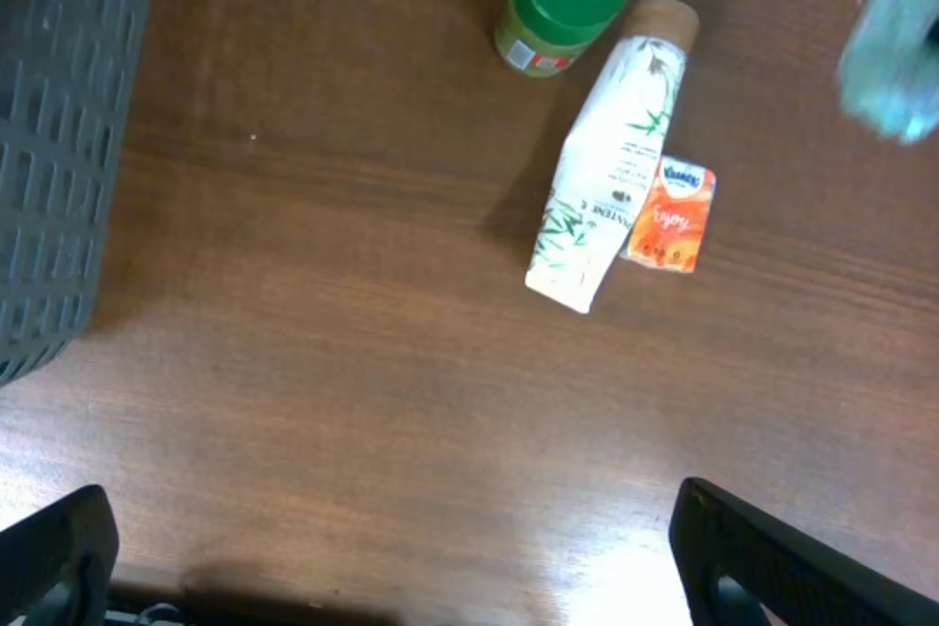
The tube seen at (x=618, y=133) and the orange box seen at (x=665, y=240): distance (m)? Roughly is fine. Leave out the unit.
0.08

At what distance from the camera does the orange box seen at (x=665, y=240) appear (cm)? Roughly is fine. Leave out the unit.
40

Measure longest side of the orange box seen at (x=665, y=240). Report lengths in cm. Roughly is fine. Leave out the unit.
8

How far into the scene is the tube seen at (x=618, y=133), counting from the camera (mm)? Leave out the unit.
385

